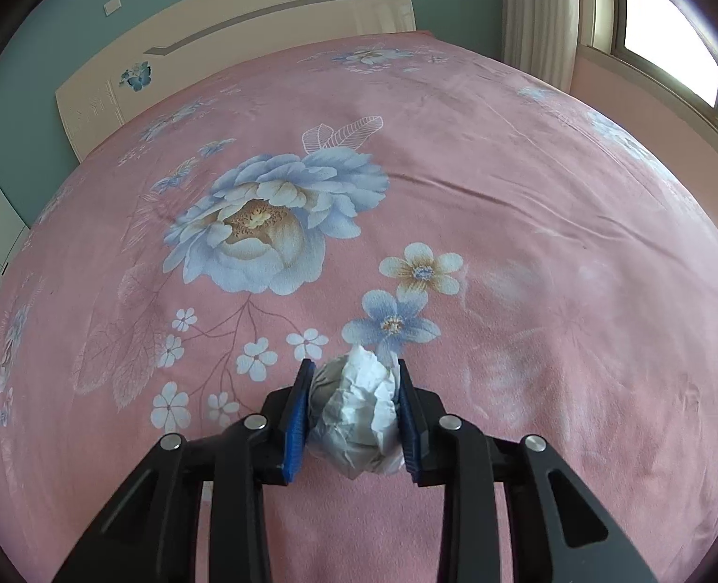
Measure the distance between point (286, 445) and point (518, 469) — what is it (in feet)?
0.219

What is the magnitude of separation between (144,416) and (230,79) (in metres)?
1.027

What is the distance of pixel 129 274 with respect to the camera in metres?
0.227

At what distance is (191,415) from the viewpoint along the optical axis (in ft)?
0.450

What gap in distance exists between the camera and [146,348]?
0.558 ft

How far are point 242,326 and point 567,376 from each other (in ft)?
0.648

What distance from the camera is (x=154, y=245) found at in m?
0.245

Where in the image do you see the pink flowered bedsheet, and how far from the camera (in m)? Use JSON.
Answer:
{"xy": [516, 212], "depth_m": 0.200}

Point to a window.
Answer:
(671,38)

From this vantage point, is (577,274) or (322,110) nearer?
(577,274)

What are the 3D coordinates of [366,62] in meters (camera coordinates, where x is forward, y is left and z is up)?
(0.573, -0.021, 0.599)

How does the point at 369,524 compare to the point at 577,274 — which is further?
the point at 577,274

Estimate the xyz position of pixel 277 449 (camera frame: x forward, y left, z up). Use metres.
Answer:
(0.069, 0.023, -0.044)

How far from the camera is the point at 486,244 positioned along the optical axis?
0.184 metres

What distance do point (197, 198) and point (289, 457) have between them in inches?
12.25

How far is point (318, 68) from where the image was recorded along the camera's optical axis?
0.576m

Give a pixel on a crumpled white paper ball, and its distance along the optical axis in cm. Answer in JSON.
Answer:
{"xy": [357, 407], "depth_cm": 8.4}

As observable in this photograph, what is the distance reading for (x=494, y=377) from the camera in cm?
13.3

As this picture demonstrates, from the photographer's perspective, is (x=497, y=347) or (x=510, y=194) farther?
(x=510, y=194)

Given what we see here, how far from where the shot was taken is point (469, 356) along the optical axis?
0.465 feet
